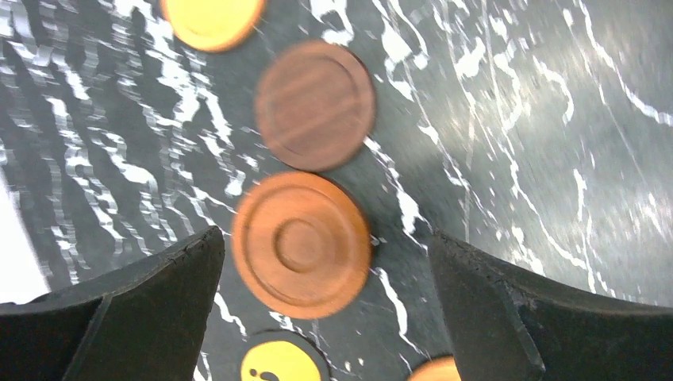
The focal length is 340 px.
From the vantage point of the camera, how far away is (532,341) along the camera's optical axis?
0.241ft

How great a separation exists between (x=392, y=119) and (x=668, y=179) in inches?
6.11

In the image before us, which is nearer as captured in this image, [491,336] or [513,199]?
[491,336]

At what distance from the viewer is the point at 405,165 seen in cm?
23.0

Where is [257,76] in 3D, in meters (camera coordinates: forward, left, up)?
(0.258, 0.055, 0.088)

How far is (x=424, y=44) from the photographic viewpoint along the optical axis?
0.218 m

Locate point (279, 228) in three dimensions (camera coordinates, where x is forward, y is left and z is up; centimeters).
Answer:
(25.8, 3.8, -2.6)

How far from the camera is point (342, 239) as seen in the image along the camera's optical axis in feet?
0.790

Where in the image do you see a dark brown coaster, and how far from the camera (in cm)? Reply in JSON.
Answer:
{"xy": [316, 105], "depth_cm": 24.3}

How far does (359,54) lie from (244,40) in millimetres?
91

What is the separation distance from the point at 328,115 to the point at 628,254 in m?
0.199

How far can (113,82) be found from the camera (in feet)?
0.999

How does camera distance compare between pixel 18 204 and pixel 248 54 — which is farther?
pixel 18 204

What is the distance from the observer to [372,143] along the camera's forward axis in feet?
0.771

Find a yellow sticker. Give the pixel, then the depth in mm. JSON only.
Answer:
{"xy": [282, 361], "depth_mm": 275}

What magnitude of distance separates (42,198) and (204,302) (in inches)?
13.41

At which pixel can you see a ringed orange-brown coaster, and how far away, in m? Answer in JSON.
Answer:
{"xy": [301, 243], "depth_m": 0.253}

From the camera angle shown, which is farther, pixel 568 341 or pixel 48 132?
pixel 48 132

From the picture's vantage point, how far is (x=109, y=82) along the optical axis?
12.07 inches

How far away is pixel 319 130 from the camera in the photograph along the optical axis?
244mm
